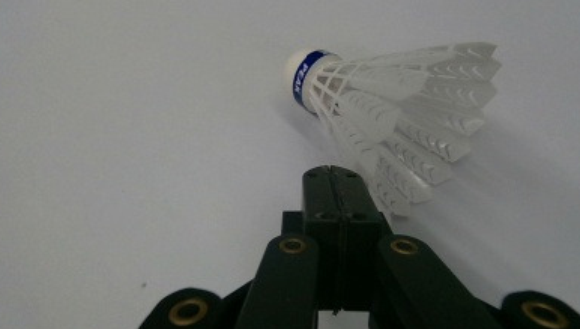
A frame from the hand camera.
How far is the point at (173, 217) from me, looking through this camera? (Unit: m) 0.135
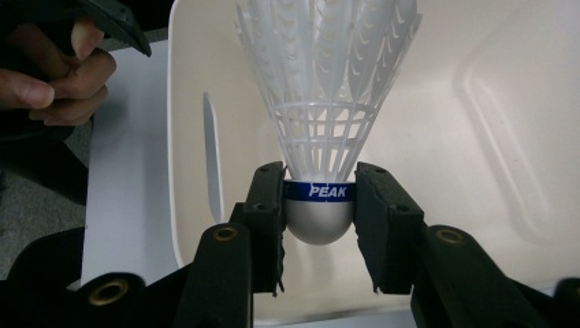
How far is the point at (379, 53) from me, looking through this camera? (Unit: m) 0.079
